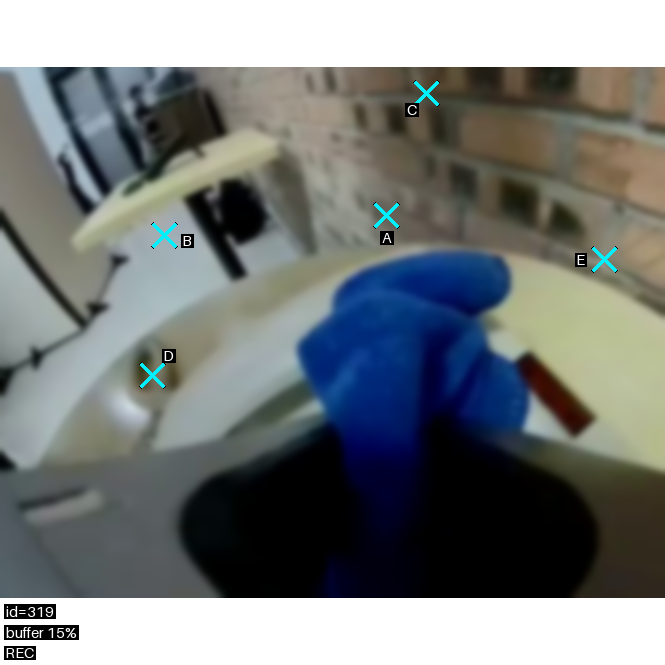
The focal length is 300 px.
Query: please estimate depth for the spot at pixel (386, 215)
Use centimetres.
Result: about 50.7 centimetres
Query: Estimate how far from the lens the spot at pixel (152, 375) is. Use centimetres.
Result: about 27.8 centimetres
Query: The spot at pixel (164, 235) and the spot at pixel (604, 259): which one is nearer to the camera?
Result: the spot at pixel (604, 259)
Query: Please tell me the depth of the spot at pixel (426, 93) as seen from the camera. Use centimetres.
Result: about 24.6 centimetres
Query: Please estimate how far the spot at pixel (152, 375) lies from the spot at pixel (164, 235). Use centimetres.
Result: about 282.0 centimetres
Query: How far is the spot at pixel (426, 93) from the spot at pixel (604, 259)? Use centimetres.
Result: about 24.9 centimetres
